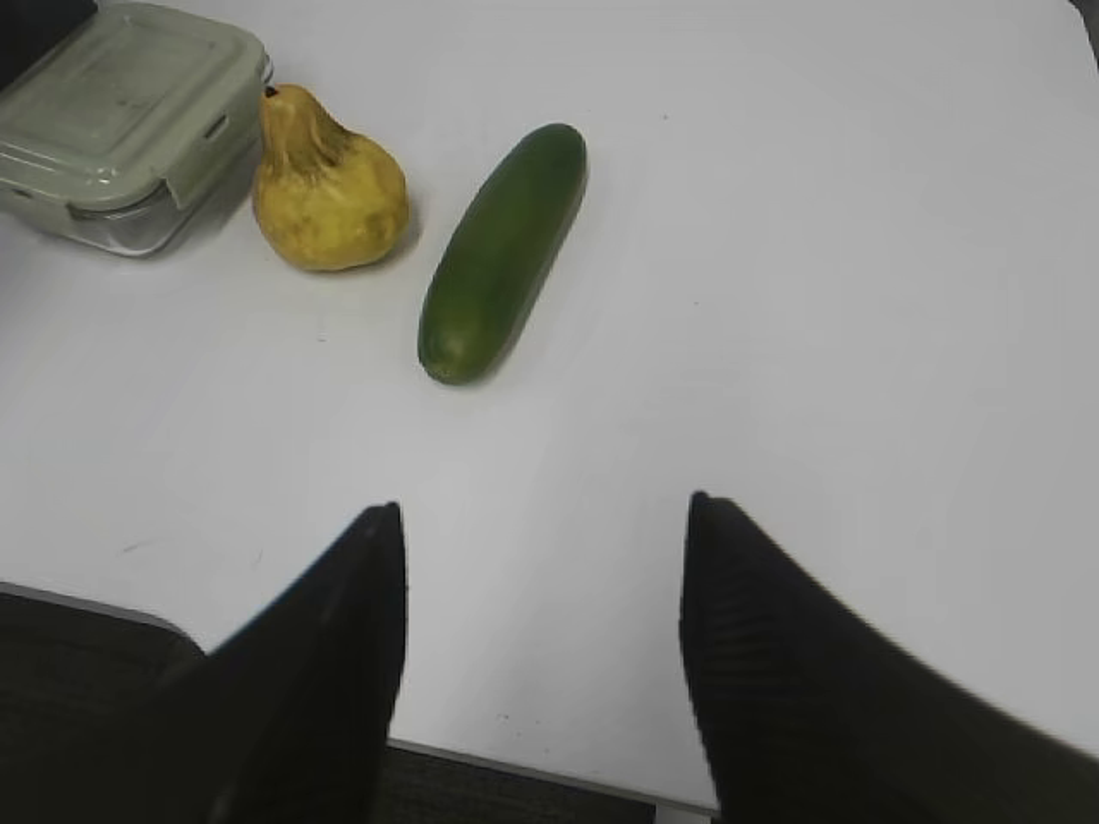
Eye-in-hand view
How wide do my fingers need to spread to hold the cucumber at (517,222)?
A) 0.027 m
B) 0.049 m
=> B) 0.049 m
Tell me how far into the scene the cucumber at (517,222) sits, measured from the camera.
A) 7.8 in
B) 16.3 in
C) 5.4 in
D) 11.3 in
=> B) 16.3 in
